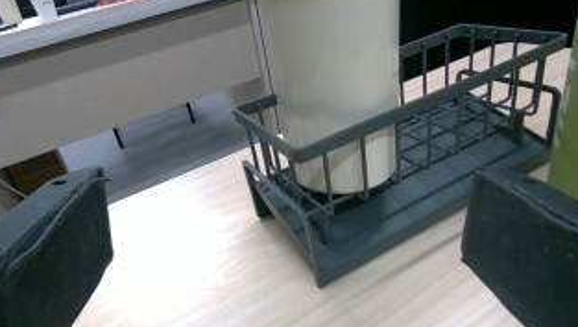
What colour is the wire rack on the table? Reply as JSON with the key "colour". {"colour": "dark grey"}
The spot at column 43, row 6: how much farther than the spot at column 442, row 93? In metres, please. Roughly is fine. roughly 0.96 m
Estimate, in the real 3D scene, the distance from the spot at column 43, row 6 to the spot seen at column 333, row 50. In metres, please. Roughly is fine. roughly 1.36 m
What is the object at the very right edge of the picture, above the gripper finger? It is a green object that is only partly in view.
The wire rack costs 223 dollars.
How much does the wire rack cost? The wire rack costs 223 dollars.
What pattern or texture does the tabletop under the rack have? Light wood grain
